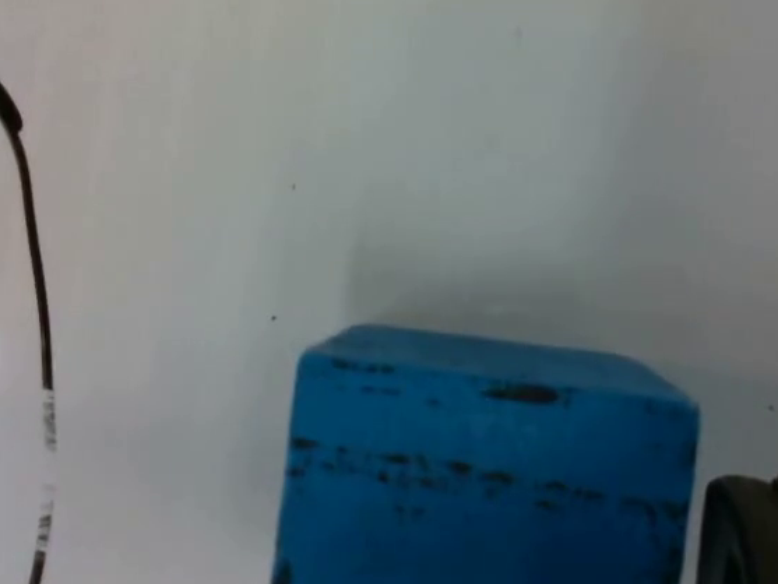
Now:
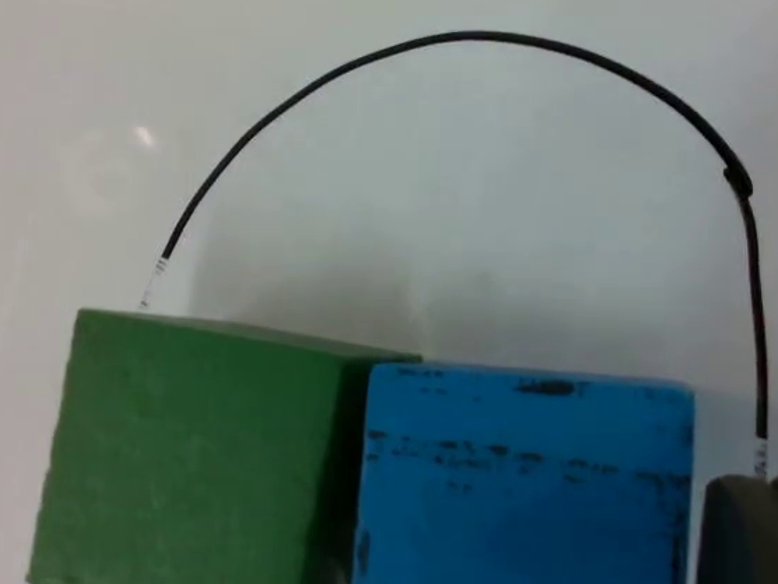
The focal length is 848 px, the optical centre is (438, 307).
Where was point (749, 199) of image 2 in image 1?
[23, 133]
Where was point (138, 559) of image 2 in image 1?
out of view
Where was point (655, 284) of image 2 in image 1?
out of view
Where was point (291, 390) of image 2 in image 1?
out of view
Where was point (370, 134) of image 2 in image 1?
out of view
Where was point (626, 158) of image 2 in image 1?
out of view
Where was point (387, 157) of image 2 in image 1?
out of view
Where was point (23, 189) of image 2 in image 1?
out of view
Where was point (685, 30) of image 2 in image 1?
out of view
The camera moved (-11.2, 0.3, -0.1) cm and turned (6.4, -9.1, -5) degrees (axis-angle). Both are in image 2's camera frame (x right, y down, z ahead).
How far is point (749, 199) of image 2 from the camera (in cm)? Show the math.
Same point in image 1: (23, 133)
Lens distortion: small
With the camera's turn undone = (23, 133) rotated by (-6.4, 9.1, 5) degrees = (196, 210)
Shift in x = 196 - 749 = -553 px
Pixels from centre = 196 - 438 = -242 px
Depth = (focal length · move right - pixels from centre · move ahead) / shift = (848 · (-11.2) - (-242) · (-0.1)) / (-553) = (-9497.6 - 24.2) / (-553) = -9521.8 / (-553) = 17.2 cm
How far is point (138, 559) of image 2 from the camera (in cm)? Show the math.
Same point in image 1: out of view, so can't triangulate
Depth by eye ≈ 14.4 cm
